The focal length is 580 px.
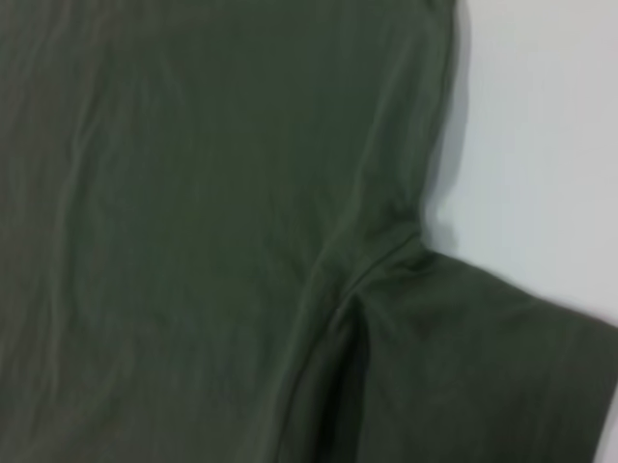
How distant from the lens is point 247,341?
281 mm

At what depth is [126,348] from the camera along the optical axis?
313mm

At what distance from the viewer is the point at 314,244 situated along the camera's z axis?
0.928ft

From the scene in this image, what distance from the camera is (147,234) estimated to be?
33.7 centimetres

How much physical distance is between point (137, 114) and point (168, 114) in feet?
0.091

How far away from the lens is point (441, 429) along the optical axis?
0.236 metres

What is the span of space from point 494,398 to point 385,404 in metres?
0.045

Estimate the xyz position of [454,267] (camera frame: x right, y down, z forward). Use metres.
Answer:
(0.061, 0.015, 0.255)

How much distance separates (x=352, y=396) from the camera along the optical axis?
257mm

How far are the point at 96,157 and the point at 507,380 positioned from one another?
0.943 ft

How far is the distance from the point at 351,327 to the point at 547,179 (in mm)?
105

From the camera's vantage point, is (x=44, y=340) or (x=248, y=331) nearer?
(x=248, y=331)

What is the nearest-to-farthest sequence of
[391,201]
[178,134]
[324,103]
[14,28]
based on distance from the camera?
[391,201]
[324,103]
[178,134]
[14,28]

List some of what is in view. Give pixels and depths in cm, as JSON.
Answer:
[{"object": "armpit", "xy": [416, 245], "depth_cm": 26.1}]

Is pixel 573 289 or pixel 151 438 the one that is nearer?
pixel 573 289

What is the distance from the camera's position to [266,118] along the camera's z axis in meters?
0.327

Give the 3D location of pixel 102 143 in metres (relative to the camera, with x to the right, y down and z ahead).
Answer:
(-0.139, -0.059, 0.387)

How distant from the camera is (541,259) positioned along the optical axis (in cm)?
23.7
